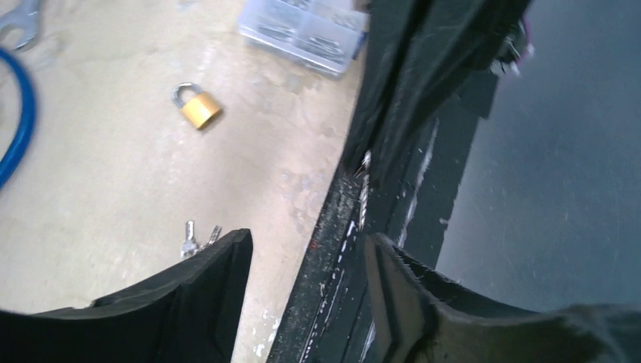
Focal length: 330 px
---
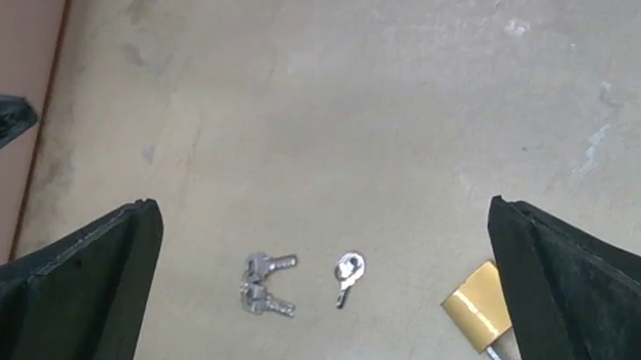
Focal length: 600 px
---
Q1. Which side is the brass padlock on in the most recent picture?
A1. right

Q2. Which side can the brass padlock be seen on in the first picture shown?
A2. left

